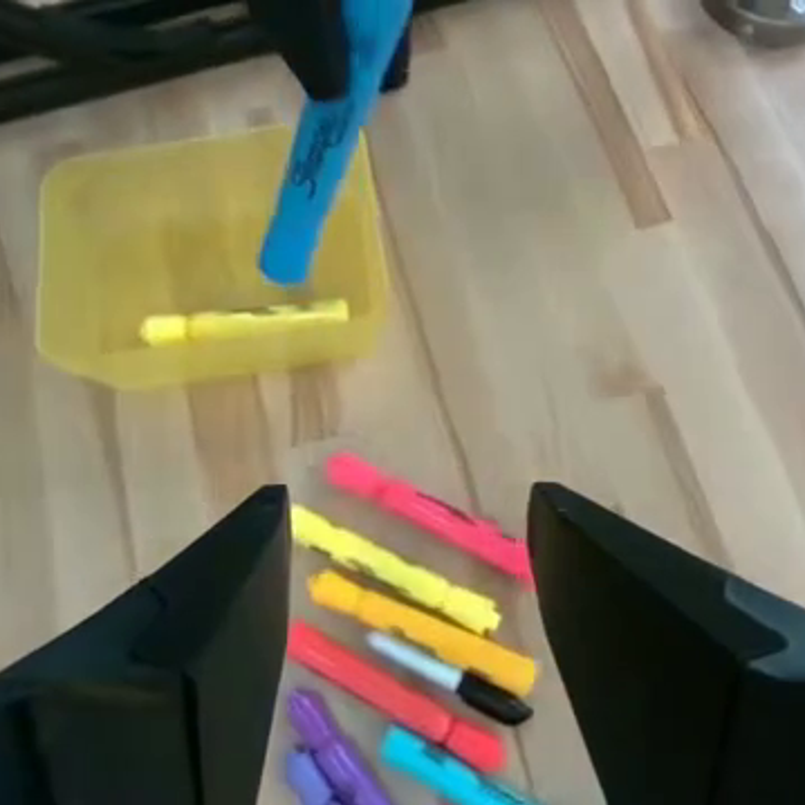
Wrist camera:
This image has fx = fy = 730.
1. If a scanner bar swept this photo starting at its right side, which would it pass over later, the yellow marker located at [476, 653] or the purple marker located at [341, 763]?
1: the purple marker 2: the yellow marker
1
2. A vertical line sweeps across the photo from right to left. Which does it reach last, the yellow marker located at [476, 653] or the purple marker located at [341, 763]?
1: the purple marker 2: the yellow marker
1
